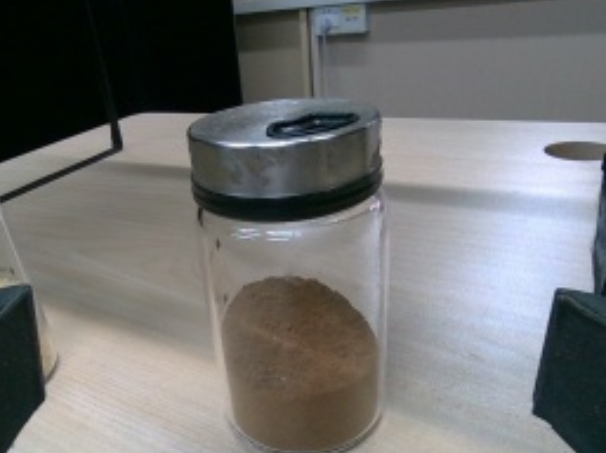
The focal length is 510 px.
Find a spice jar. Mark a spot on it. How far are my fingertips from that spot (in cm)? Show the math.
Where the fingertips would meet: pixel (277, 296), depth: about 11.2 cm
Spice jar: pixel (284, 154), depth: about 12.6 cm
Forward = object depth - fingertip depth = 12.6 - 11.2 = 1.4 cm
Right of the fingertips: about 0.3 cm
Down from the fingertips: about -3.4 cm
Total distance = sqrt(forward^2 + right^2 + down^2) = sqrt(1.4^2 + 0.3^2 + (-3.4)^2) = 3.7 cm
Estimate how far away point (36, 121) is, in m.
1.216
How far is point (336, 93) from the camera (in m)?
1.782
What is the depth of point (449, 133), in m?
0.475
